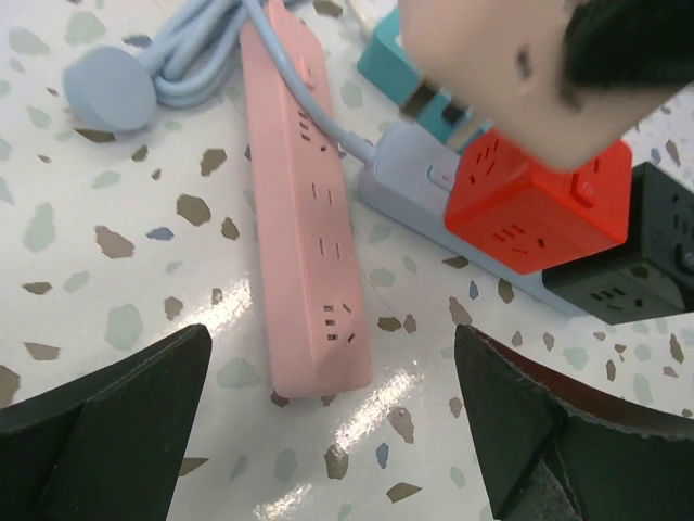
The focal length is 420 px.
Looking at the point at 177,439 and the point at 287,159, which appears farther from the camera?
the point at 287,159

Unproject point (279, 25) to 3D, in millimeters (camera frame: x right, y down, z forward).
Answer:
(-39, -123, 216)

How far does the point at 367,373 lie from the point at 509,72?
150mm

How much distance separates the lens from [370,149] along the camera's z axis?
0.231 meters

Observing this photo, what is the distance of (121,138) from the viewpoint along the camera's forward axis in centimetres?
21.7

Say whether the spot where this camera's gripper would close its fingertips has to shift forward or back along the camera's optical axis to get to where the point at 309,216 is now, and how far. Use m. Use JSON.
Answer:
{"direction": "forward", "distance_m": 0.046}

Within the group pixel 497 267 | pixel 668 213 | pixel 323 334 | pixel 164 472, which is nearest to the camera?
pixel 164 472

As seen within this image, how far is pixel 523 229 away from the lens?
197 millimetres

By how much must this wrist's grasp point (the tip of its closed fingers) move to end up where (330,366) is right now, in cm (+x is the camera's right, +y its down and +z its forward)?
(-0.2, 1.9, 3.0)

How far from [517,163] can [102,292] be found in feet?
0.636

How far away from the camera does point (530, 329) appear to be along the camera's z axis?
0.265m

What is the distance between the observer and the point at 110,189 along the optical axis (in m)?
0.207

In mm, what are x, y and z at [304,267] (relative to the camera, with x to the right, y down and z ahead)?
(-21, 2, 182)

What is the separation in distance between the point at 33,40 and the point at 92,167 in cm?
7.7

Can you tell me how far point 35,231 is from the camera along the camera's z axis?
19.1 cm

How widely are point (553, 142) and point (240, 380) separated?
16.7cm

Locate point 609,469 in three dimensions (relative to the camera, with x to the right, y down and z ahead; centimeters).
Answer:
(3.7, 3.0, 6.1)

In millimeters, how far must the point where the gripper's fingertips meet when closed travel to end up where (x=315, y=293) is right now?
37

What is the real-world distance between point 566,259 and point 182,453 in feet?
0.599

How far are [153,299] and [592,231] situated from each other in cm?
20.1

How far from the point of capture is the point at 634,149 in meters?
0.356

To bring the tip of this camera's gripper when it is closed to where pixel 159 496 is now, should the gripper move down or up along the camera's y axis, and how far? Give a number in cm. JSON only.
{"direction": "down", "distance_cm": 3.6}

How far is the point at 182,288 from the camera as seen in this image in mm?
205

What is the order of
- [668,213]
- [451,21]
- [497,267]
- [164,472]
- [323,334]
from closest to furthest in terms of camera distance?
[451,21]
[164,472]
[323,334]
[668,213]
[497,267]

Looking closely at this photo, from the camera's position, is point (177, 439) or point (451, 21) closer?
point (451, 21)

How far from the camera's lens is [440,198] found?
22.7 centimetres

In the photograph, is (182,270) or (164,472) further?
(182,270)
